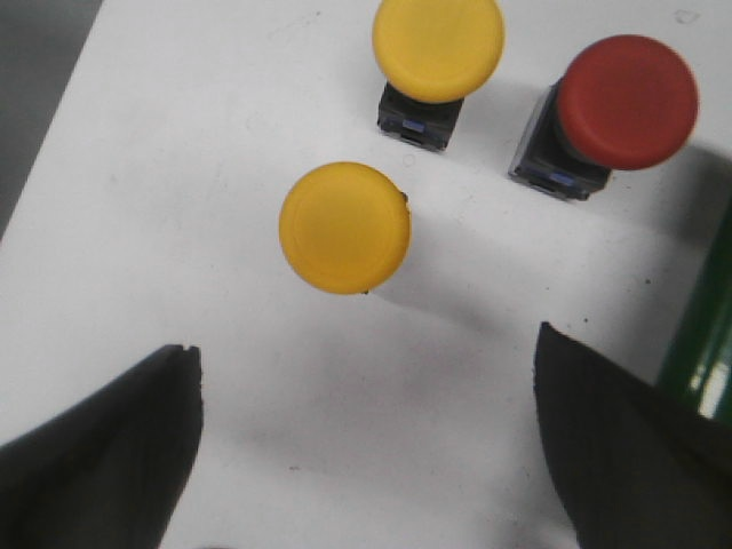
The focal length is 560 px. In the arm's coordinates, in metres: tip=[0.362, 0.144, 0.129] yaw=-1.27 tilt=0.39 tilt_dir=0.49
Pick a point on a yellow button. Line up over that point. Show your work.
Yellow button: pixel (344, 216)
Where the gripper would land: (380, 339)
Error right in the picture ≈ -0.009 m
Error up in the picture ≈ 0.044 m
Picture right, in the arm's axes = (cos(yaw), sin(yaw)) = (cos(-1.27), sin(-1.27)) = (0.296, -0.955)
Picture up, in the arm's axes = (-sin(yaw), cos(yaw)) = (0.955, 0.296)
Move = error right × picture right + error up × picture up = -0.009 × (0.296, -0.955) + 0.044 × (0.955, 0.296) = (0.039, 0.022) m
New position = tip + move = (0.362, 0.144) + (0.039, 0.022) = (0.401, 0.166) m
Distance to move = √(0.039² + 0.022²) = 0.045 m
Lined up to begin with (within 0.02 m)? 0.045 ≥ 0.02, so no
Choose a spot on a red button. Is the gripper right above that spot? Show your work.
Red button: pixel (629, 97)
Where the gripper would land: (380, 339)
Error right in the picture ≈ 0.068 m
Error up in the picture ≈ 0.080 m
Picture right, in the arm's axes = (cos(yaw), sin(yaw)) = (cos(-1.27), sin(-1.27)) = (0.296, -0.955)
Picture up, in the arm's axes = (-sin(yaw), cos(yaw)) = (0.955, 0.296)
Move = error right × picture right + error up × picture up = 0.068 × (0.296, -0.955) + 0.080 × (0.955, 0.296) = (0.097, -0.041) m
New position = tip + move = (0.362, 0.144) + (0.097, -0.041) = (0.459, 0.103) m
Distance to move = √(0.097² + (-0.041)²) = 0.105 m
Lined up (within 0.02 m)? 0.105 ≥ 0.02, so no
